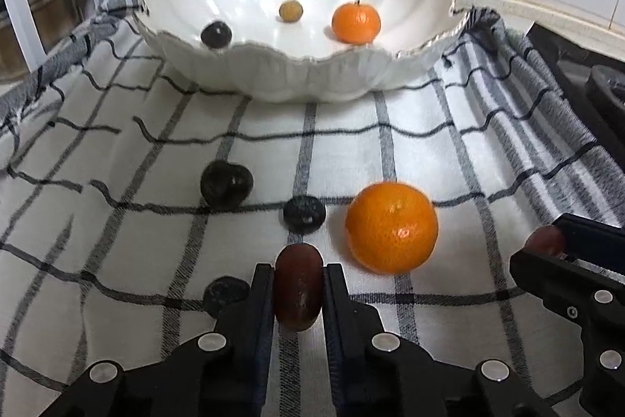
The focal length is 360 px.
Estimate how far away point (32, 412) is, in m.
0.110
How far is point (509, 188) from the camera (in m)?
0.206
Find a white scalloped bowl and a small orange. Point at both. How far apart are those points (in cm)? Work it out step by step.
White scalloped bowl: pixel (273, 61), depth ≈ 19.1 cm
Small orange: pixel (390, 224), depth ≈ 15.2 cm
Gap across the image ≈ 10.1 cm
Depth gap = 19.1 - 15.2 = 3.9 cm
Total distance = √(gap across the image² + depth gap²) = √(10.1² + 3.9²) = 10.8 cm
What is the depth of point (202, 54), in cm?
20.3
